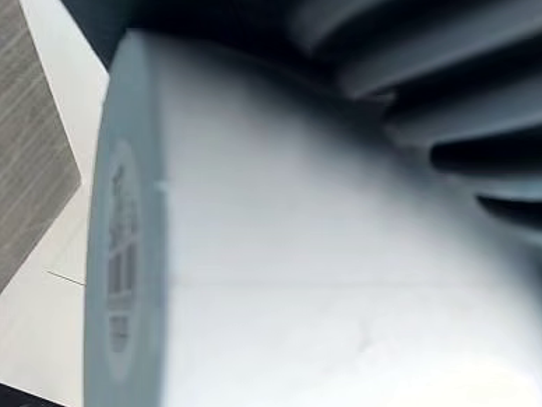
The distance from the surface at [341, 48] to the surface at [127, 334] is 5.5 cm.
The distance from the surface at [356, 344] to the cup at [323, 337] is 0.5 cm.
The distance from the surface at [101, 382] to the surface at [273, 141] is 5.8 cm.
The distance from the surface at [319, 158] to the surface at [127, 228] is 3.3 cm.
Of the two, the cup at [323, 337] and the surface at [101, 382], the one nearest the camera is the cup at [323, 337].
